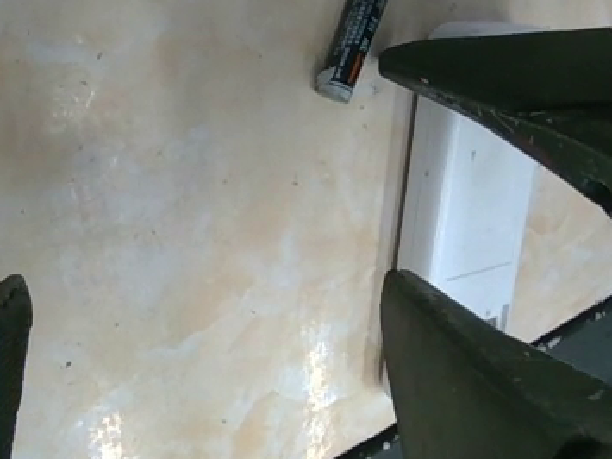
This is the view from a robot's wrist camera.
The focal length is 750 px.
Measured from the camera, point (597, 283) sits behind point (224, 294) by 157 millimetres.
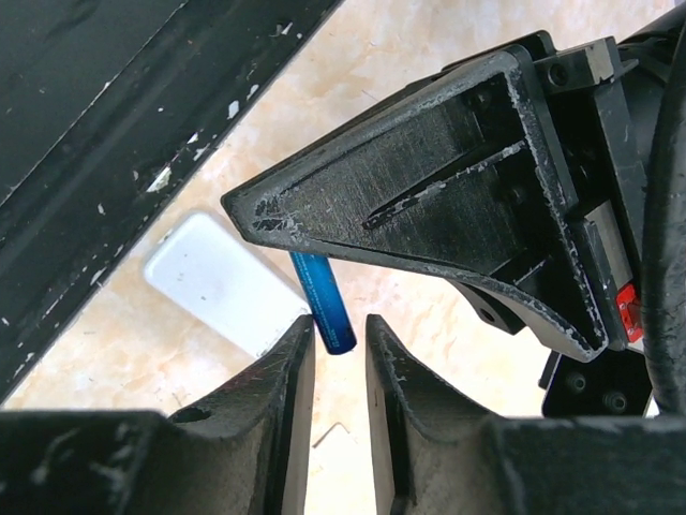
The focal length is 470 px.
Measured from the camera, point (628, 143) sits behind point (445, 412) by 51 millimetres.
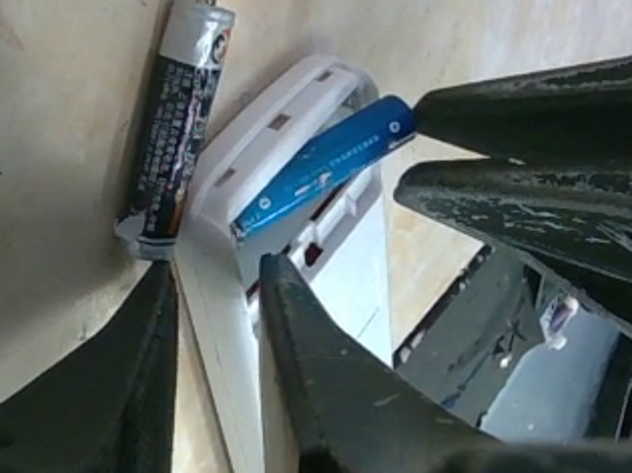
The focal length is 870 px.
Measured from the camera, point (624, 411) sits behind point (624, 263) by 763 millimetres.
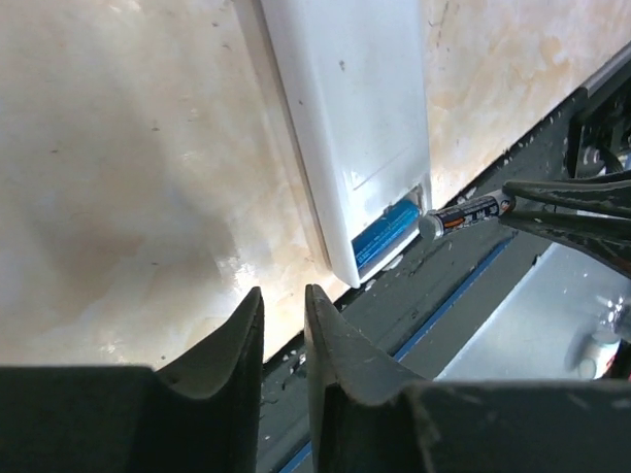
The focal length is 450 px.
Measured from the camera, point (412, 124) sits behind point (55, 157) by 63 millimetres.
